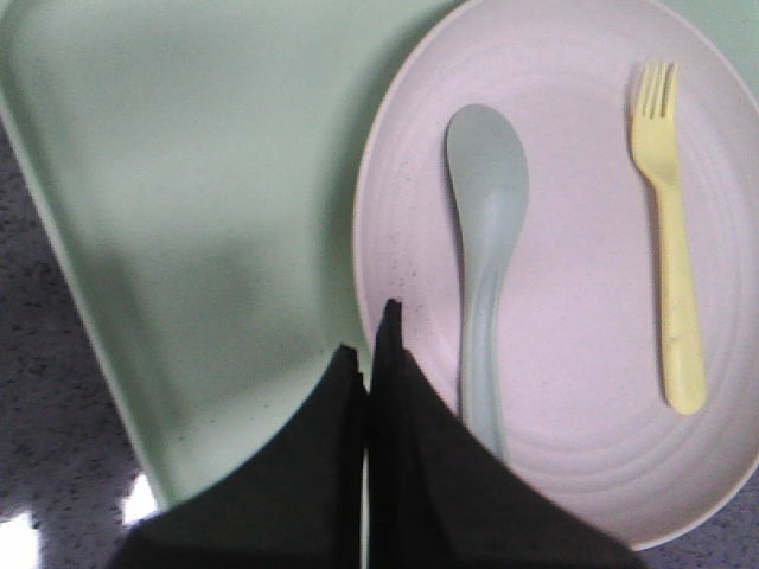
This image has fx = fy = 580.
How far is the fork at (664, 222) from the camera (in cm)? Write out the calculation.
True size ≈ 16.4 cm
Opposite edges: (650, 63), (681, 414)
Size in pixels = √((681 - 650)² + (414 - 63)²) = 352 px
Depth = focal length · true size / size in pixels = 580 · 16.4 / 352 = 27.0 cm
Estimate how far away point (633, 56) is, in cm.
27.7
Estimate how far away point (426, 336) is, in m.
0.230
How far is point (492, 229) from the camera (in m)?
0.233
